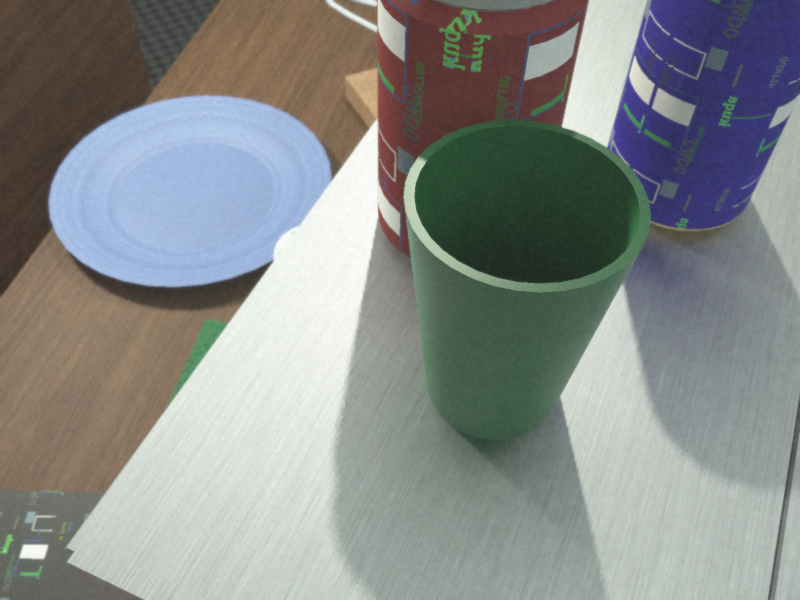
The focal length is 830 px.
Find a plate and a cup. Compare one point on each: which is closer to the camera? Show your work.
Plate: at (187, 190), depth ≈ 79.5 cm
Cup: at (516, 232), depth ≈ 28.6 cm
Comparison: 28.6 < 79.5
Closer to the camera: cup
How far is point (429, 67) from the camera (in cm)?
26.7
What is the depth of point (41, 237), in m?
1.041
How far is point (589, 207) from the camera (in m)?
0.263
